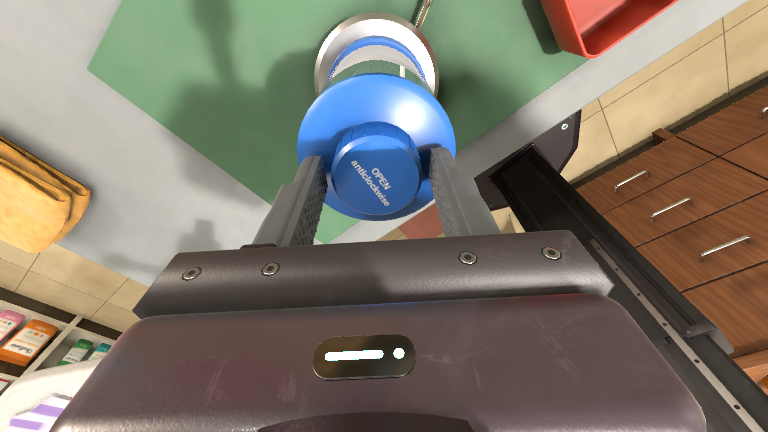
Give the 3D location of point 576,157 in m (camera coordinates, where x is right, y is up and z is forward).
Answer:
(0.857, 0.260, 1.269)

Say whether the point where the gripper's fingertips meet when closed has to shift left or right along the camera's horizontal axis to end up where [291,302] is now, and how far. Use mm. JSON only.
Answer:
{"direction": "left", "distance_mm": 17}

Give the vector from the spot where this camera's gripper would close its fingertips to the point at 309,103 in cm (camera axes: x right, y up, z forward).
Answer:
(-8.1, 10.1, 16.5)

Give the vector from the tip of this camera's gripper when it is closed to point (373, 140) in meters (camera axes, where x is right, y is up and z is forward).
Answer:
(-0.001, 0.008, -0.026)

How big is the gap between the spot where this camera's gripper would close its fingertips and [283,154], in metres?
0.243

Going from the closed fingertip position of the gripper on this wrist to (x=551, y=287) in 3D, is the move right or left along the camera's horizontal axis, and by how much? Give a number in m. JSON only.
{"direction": "right", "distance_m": 0.041}

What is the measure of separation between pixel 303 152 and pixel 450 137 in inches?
3.25

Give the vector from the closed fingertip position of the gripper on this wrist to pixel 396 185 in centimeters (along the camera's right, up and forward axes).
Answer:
(1.0, -1.1, -1.1)

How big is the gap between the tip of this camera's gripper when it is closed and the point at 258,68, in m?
0.232

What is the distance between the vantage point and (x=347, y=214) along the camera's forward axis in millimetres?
189

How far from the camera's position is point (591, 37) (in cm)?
27.9

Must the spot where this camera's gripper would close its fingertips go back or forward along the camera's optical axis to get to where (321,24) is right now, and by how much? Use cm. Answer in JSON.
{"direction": "forward", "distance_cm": 11.9}

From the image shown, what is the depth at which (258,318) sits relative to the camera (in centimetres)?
6.1

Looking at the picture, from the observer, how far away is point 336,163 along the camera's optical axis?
0.142 meters

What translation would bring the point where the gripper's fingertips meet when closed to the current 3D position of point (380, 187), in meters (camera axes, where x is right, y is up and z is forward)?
(0.002, -0.012, -0.011)

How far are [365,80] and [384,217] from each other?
85 millimetres

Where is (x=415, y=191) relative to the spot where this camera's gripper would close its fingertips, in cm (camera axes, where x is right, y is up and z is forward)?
(2.1, -1.4, -0.9)

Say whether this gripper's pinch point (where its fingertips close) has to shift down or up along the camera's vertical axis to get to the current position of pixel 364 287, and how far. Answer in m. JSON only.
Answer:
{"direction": "down", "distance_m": 0.044}

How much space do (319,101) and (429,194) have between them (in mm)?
83

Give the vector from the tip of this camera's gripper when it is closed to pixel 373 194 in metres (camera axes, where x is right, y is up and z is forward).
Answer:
(-0.002, -0.016, -0.008)
